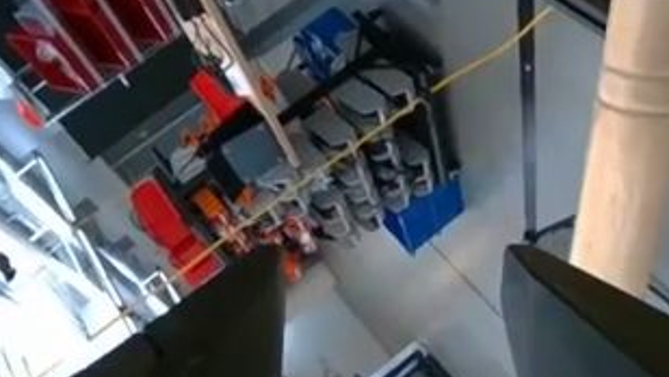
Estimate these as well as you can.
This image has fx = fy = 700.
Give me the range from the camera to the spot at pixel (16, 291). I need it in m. 4.716 m
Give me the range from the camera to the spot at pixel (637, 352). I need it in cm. 7.0 cm
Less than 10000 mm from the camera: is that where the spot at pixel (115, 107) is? yes
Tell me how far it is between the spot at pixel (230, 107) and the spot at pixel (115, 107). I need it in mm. 3037 mm
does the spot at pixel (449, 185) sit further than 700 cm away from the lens no
